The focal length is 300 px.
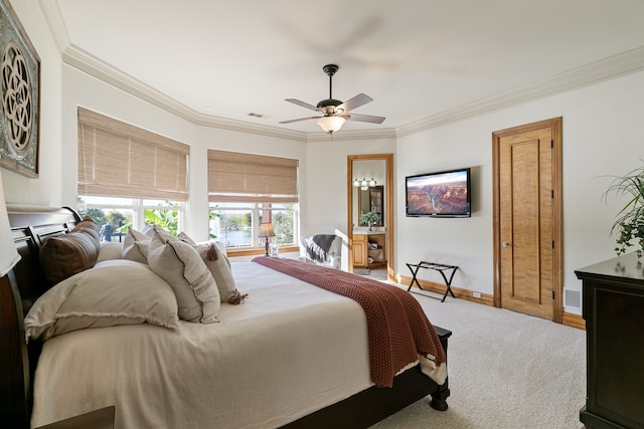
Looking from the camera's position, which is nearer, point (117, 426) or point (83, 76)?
point (117, 426)

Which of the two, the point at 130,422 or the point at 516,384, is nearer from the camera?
the point at 130,422

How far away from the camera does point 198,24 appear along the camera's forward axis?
2500 millimetres

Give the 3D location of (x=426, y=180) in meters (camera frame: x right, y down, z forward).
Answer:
(1.71, -0.56, 4.97)

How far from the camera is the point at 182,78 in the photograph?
349 cm

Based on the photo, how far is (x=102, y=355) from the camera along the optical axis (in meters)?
1.14

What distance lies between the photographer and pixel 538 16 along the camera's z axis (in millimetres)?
2418

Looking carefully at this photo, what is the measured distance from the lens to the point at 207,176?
187 inches

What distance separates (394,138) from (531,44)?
282cm

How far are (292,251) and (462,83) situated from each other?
372cm

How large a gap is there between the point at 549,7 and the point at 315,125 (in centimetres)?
338

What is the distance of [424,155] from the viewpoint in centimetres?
511

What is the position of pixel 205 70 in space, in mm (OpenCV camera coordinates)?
(-1270, -1572, 3311)

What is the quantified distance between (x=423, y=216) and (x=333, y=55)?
3.05 m

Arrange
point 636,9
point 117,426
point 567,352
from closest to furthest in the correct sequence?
point 117,426 < point 636,9 < point 567,352

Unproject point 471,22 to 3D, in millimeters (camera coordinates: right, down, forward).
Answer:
(1222, -1572, 2479)

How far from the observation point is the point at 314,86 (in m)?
3.76

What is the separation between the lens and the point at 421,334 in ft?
6.29

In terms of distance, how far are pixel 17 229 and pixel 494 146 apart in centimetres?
481

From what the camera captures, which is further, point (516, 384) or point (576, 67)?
point (576, 67)

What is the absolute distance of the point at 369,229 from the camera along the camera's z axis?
7594 millimetres

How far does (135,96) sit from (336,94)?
2.46 meters

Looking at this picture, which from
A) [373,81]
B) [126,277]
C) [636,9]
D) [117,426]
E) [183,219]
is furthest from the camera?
[183,219]
